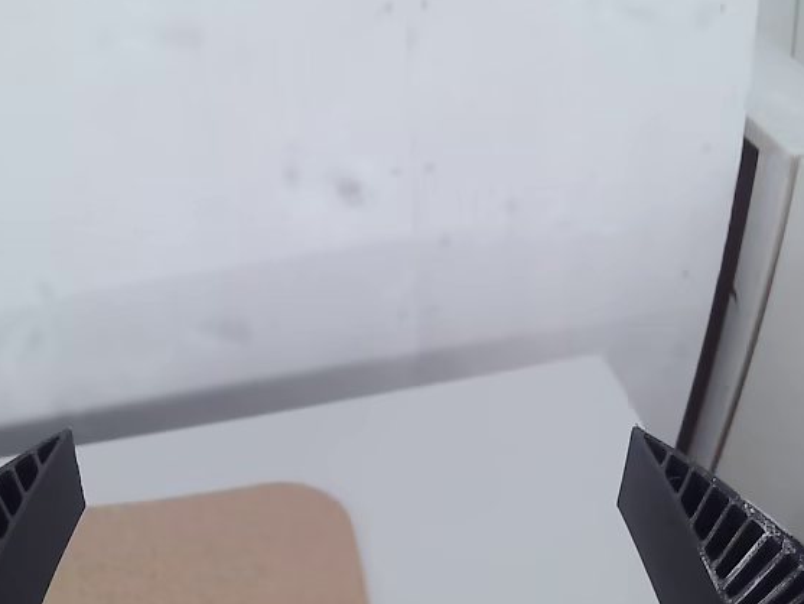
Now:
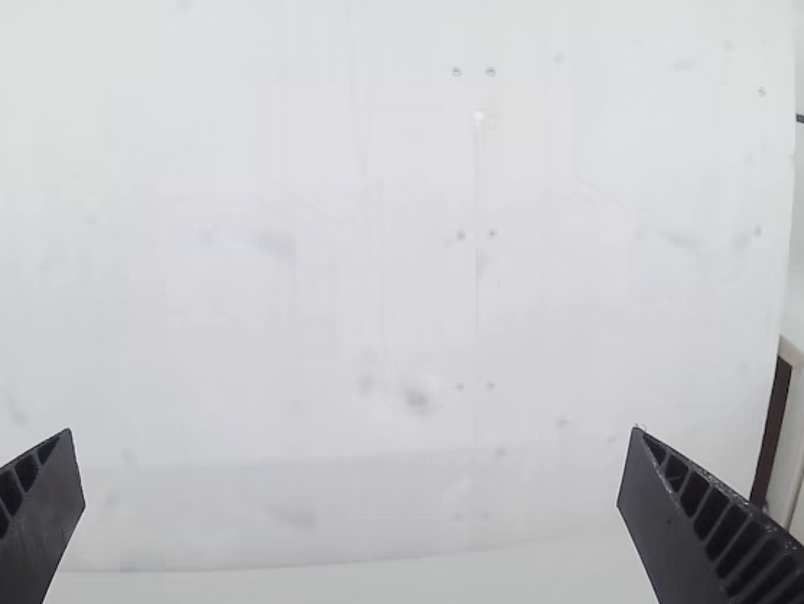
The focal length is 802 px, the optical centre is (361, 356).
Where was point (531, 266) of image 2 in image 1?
[467, 46]
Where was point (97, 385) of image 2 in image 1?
[2, 221]
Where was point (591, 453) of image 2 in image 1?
[541, 239]
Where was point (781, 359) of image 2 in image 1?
[748, 140]
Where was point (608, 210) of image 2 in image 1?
out of view
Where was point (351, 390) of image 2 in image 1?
[274, 189]
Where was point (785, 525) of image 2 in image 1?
[754, 318]
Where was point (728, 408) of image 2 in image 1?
[688, 193]
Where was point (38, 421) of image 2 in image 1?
out of view
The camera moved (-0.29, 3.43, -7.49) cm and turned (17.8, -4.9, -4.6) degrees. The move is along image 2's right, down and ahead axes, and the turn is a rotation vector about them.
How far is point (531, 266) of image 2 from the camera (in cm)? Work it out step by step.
In image 1: (467, 46)
Lens distortion: too large to triangulate
Depth ≈ 74.0 cm
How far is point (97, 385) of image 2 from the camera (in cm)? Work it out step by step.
In image 1: (2, 221)
Lens distortion: too large to triangulate
Depth ≈ 77.0 cm
